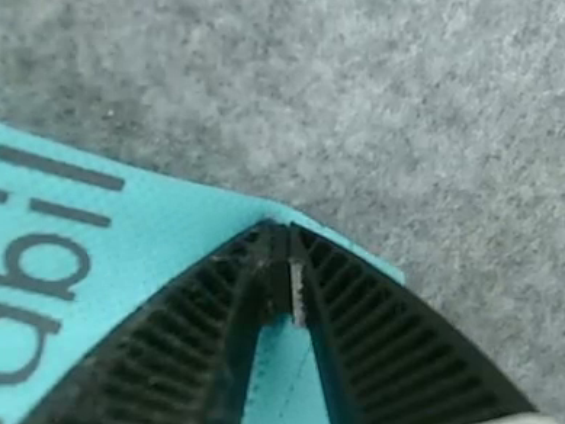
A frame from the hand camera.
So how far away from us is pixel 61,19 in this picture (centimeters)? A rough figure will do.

It's about 11 cm away.

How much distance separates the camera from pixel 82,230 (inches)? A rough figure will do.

Depth: 5 in.

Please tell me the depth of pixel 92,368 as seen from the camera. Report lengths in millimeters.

Roughly 95 mm from the viewpoint.

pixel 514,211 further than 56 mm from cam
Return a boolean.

True

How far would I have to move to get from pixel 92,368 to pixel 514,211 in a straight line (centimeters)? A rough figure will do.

About 8 cm apart.

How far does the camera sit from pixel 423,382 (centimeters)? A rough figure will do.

About 9 cm.

